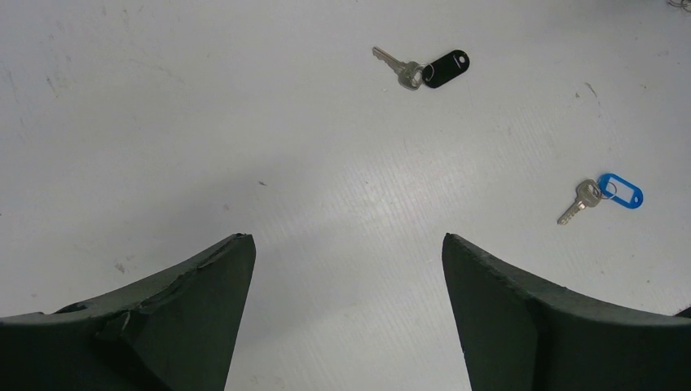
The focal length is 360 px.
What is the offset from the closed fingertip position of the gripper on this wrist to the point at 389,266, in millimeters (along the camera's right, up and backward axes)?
(36, -42, -165)

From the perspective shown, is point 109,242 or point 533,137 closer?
point 109,242

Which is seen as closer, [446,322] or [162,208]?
[162,208]

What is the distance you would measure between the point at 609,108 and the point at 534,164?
9.5 centimetres

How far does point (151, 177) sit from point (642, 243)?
456mm

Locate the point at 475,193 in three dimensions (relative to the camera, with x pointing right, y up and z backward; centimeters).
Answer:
(11.4, 0.5, -32.3)

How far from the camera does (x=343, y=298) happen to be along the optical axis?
310 mm

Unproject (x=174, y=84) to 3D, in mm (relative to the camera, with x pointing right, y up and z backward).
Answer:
(-150, 98, -300)

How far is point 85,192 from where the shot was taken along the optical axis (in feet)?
0.959

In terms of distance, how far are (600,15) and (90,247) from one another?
509 mm

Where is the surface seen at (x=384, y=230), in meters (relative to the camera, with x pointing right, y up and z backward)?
(0.030, -0.028, -0.315)

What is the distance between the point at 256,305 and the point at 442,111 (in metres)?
0.238

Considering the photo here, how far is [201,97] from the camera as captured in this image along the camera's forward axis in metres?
0.302

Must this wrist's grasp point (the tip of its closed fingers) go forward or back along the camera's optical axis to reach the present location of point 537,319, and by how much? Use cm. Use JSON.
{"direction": "back", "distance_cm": 7.6}

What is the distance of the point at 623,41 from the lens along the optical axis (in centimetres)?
34.0

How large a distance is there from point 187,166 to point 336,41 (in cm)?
16.9

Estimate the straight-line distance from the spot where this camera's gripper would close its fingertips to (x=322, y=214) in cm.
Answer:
16.2

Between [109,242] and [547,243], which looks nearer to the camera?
[109,242]

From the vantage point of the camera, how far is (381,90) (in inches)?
12.45

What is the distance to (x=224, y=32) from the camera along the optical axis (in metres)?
0.305

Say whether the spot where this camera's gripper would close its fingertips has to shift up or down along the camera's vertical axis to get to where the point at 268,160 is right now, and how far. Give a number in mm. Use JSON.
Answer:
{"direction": "up", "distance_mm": 51}

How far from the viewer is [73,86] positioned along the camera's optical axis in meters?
0.293

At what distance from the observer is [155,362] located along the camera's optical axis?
0.076 metres

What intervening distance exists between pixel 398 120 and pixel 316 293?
17.0 cm

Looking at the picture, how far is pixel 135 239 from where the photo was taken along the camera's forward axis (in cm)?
29.5
